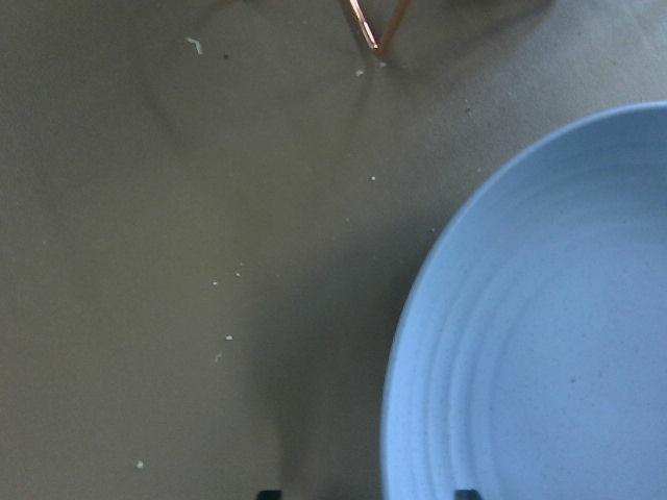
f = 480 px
Looking through the camera, the point at column 546, row 253 is about 182 millimeters away.
Looking through the camera, the point at column 300, row 370 is about 170 millimeters away.
Looking through the camera, the point at column 47, row 354 is about 160 millimeters away.
Looking through the camera, the point at column 208, row 240 is about 171 millimeters away.
Looking through the camera, the point at column 601, row 481 is about 176 millimeters away.
